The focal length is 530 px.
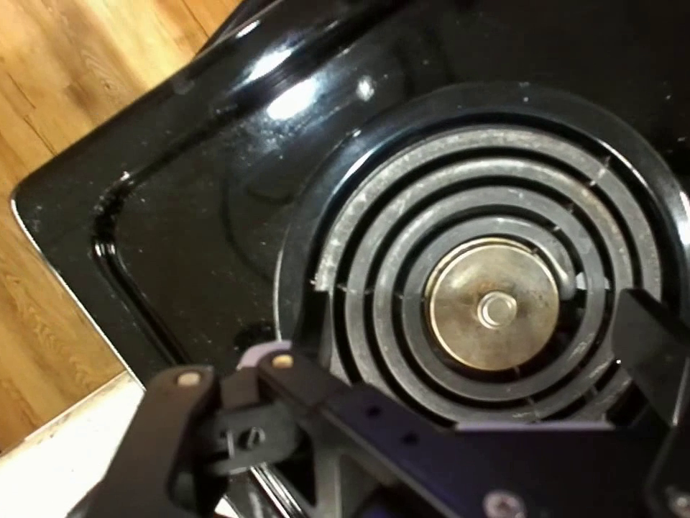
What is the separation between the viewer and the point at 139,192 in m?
0.23

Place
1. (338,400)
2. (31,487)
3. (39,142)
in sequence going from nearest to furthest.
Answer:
(338,400), (31,487), (39,142)

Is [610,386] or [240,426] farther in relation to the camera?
[610,386]

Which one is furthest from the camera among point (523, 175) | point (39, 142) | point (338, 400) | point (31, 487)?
point (39, 142)

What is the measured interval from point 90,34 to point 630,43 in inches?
46.35

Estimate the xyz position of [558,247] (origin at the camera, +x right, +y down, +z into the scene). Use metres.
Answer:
(0.087, -0.005, 0.211)

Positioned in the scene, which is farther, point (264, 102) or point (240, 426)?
point (264, 102)

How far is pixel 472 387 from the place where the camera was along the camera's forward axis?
219mm

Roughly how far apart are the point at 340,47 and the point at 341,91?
0.02 metres

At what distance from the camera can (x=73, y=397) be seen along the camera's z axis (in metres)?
1.21

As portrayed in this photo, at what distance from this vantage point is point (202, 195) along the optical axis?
225mm

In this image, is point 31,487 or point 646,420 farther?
point 31,487

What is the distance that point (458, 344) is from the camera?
8.55 inches

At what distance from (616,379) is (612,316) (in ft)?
0.09

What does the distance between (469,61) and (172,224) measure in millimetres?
141

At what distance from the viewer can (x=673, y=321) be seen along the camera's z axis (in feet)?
0.43

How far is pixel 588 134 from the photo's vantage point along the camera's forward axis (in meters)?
0.21

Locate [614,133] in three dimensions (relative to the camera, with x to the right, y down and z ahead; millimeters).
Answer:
(113, -52, 214)

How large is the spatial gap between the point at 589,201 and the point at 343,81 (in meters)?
0.11

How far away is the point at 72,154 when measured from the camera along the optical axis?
217 millimetres

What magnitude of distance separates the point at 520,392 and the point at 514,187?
8.6 centimetres

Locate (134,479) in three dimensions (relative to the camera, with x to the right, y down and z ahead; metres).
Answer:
(-0.032, 0.034, 0.084)

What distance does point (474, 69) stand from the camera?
0.708 feet
